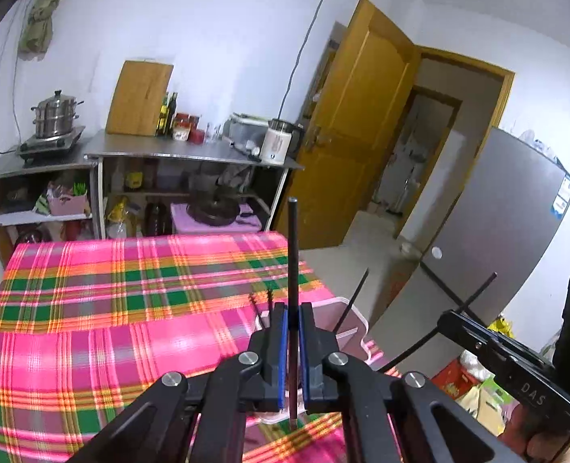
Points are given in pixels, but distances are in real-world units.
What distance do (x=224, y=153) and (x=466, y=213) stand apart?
1239 mm

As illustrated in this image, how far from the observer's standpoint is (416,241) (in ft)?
9.309

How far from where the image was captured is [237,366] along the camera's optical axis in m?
0.074

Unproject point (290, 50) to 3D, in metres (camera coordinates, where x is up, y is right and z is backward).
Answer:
(1.262, 0.020, -1.386)

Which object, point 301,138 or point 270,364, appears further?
point 301,138

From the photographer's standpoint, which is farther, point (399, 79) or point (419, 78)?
point (419, 78)

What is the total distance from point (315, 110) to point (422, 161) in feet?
10.046

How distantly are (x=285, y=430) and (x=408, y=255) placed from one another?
2.782m

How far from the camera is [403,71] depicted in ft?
4.811

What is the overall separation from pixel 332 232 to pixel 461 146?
75.00 inches

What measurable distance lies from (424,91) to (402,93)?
1521 millimetres

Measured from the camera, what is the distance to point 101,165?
2.843 feet

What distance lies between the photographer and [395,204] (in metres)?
3.863

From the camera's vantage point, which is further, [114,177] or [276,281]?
[114,177]

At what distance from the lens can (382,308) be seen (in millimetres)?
1725

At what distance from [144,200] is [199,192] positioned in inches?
15.17

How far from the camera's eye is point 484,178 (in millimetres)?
805

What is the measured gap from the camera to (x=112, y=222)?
3.854 feet

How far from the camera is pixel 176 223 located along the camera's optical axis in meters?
1.304

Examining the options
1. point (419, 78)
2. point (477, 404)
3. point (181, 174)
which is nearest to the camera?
point (477, 404)

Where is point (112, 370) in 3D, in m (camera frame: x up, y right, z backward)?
(-0.196, -0.256, -0.253)

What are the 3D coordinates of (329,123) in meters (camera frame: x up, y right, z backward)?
(0.696, 0.277, -1.473)

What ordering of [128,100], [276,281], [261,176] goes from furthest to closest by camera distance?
[261,176]
[128,100]
[276,281]
